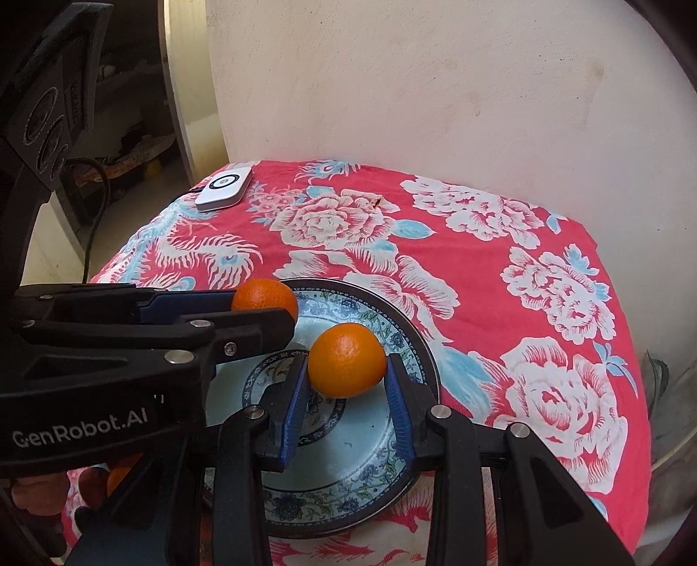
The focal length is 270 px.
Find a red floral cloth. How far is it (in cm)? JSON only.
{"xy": [504, 285], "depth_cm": 18.8}
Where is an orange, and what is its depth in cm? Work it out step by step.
Location: (347, 360)
Edges: (310, 381), (378, 341)
Size in the image = √((378 − 310)² + (381 − 341)²) = 79 px
Real size ≈ 3.3 cm
Depth = focal length × real size / size in the image = 270 × 3.3 / 79 = 11.3 cm
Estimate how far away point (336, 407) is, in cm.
12.7
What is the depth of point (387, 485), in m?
0.09
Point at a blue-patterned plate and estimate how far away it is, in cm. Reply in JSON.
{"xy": [344, 474], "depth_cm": 10.3}
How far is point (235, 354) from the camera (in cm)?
8.2
